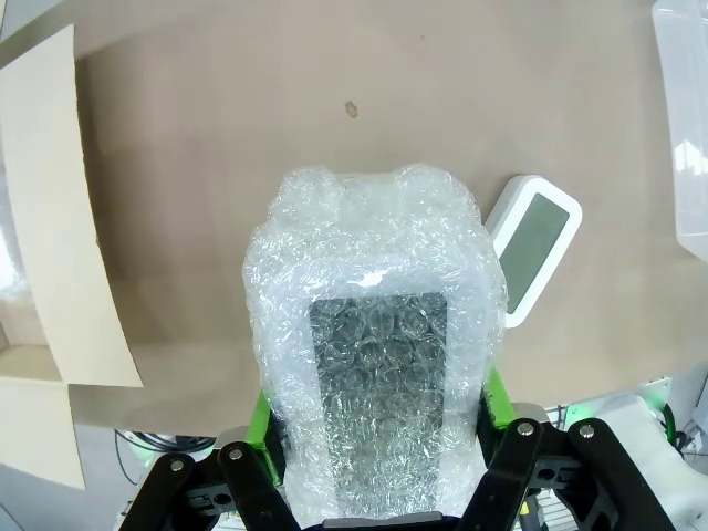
* **farther object (the surface at (x=645, y=426) | the surface at (x=381, y=151)):** The surface at (x=645, y=426)
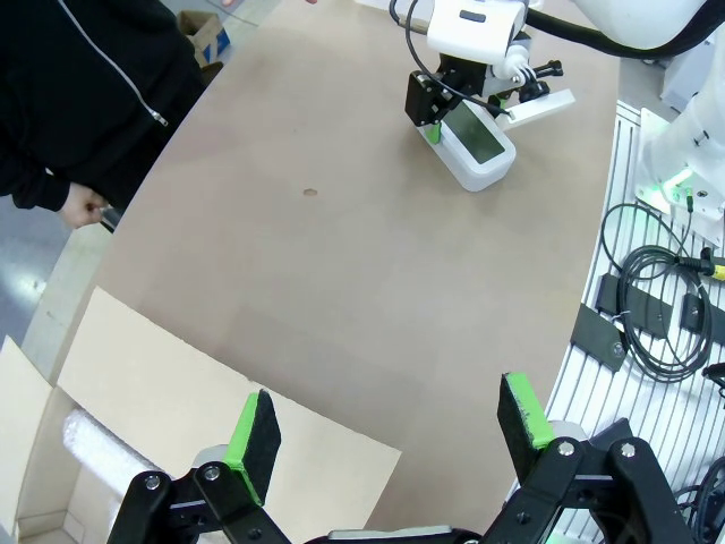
* **farther object (the surface at (x=622, y=476) | the surface at (x=333, y=302)):** The surface at (x=333, y=302)
